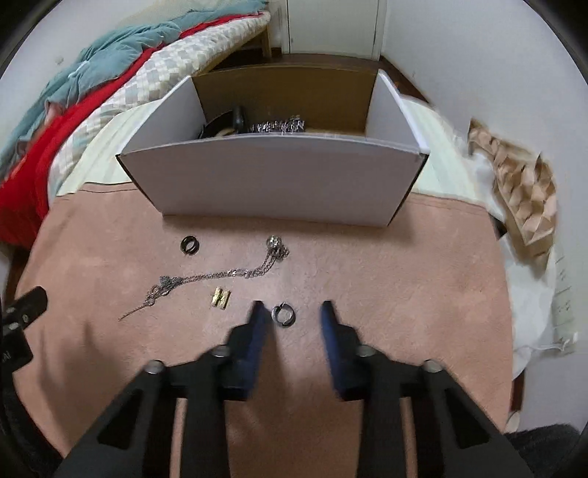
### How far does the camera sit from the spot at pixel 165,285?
Approx. 13.9 cm.

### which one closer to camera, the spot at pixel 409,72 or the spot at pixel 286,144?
The spot at pixel 286,144.

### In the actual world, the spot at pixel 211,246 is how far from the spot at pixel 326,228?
Approx. 8.1 cm.

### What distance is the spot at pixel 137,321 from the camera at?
Approx. 12.8 cm.

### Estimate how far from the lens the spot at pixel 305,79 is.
Approx. 16.0 cm.

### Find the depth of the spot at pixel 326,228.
Approx. 15.6 cm.

